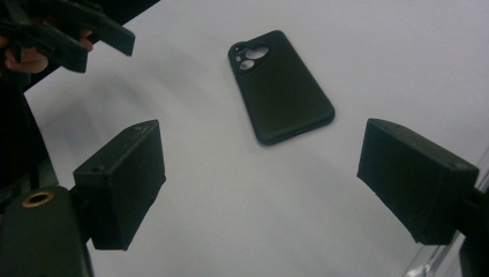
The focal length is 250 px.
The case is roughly 3.0 inches across.
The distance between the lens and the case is 10.4 inches.
